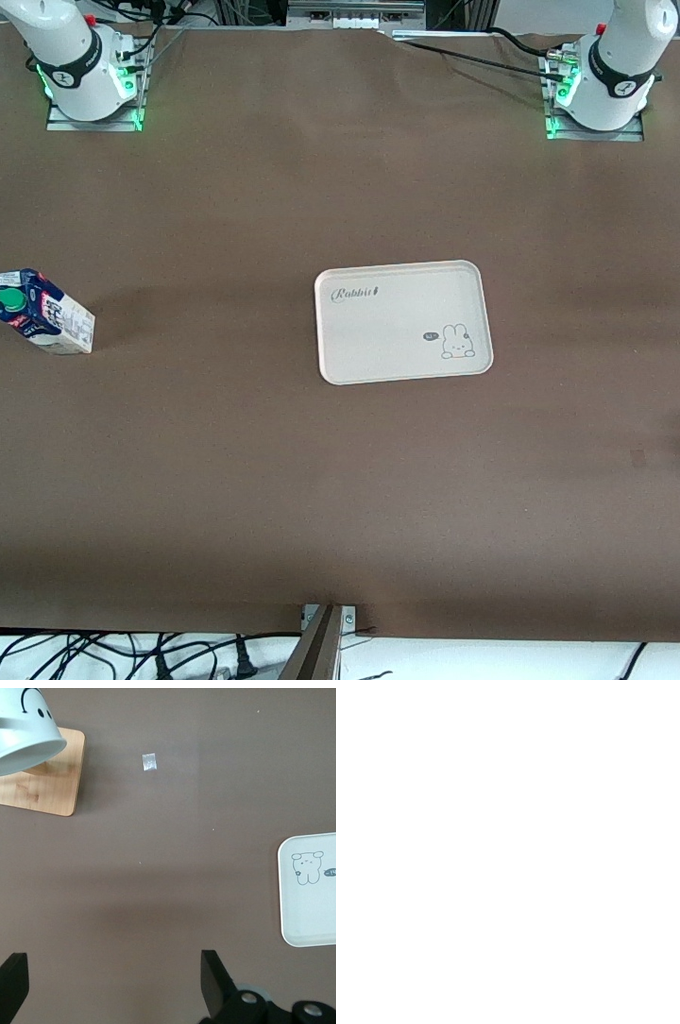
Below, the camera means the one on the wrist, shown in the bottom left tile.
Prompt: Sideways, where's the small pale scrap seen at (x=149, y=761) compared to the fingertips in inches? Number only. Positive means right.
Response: 1.5

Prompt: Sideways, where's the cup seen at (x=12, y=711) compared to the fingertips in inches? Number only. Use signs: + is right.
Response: -4.2

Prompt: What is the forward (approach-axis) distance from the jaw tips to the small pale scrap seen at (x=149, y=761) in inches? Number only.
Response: 15.7

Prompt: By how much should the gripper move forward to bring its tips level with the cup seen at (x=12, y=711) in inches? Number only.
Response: 5.1

